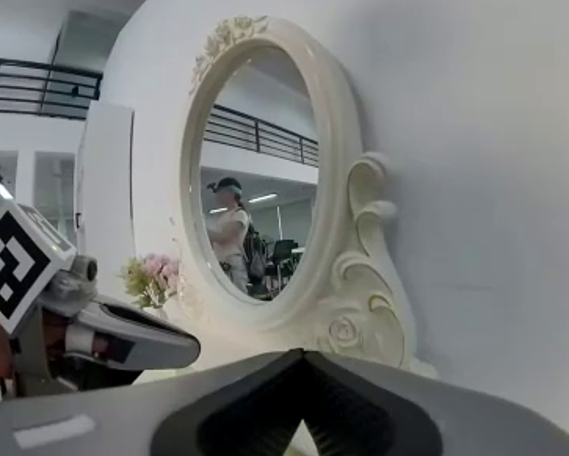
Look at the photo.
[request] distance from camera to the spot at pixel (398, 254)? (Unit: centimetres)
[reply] 31.6 centimeters
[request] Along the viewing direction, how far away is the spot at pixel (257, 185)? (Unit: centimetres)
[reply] 49.9 centimeters
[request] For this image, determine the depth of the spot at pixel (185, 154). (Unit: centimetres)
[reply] 62.6 centimeters
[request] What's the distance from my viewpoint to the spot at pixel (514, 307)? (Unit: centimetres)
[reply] 21.4 centimeters
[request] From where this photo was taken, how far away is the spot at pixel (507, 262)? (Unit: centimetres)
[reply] 22.4 centimeters
